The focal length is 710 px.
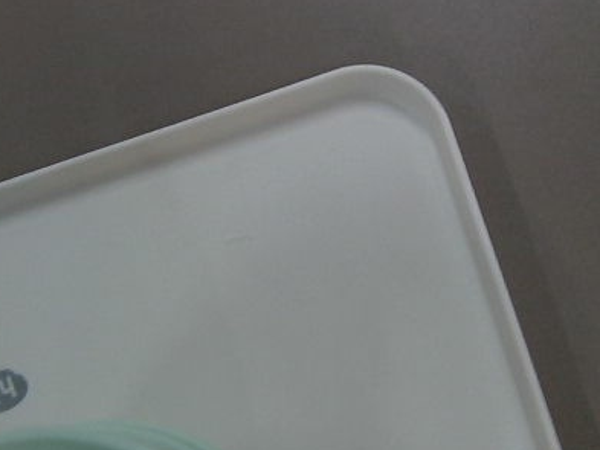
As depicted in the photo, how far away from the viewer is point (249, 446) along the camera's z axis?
266mm

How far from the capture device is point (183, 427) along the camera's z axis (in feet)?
0.885

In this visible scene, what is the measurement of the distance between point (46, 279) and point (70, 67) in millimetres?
92

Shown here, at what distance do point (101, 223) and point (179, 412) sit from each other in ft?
0.272

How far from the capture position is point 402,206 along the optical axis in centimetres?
27.2

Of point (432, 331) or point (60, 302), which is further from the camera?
point (60, 302)

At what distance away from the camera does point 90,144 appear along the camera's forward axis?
29.7cm

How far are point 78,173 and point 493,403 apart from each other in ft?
0.611

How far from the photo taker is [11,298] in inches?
11.45

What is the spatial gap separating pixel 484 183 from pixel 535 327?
56 mm

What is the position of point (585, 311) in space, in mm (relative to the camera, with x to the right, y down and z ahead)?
(103, 32, 256)

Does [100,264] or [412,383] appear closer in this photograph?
[412,383]

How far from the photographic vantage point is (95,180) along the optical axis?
0.292 m

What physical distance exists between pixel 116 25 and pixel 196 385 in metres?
0.156

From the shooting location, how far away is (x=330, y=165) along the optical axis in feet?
0.915

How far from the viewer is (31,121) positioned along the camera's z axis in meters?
0.303

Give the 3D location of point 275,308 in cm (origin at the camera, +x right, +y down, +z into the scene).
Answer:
(-0.9, 3.3, 27.3)

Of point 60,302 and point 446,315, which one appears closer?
point 446,315

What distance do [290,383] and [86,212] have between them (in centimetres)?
11.0

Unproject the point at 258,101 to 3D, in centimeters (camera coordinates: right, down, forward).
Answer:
(-1.6, -4.9, 27.8)

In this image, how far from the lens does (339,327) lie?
26.8 cm
